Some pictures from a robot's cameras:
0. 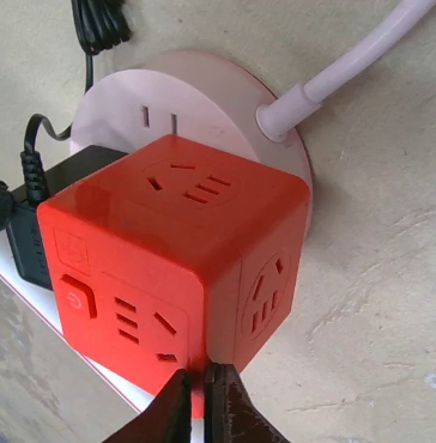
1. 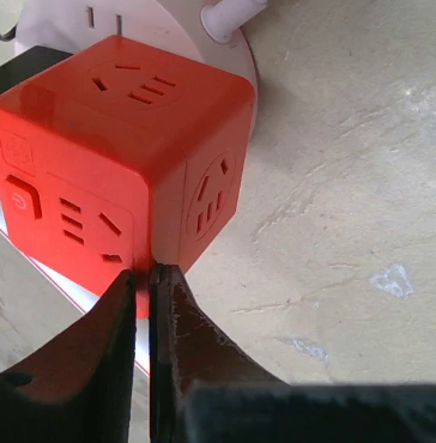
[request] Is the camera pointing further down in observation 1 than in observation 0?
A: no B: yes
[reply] B
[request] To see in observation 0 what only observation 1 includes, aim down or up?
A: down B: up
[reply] A
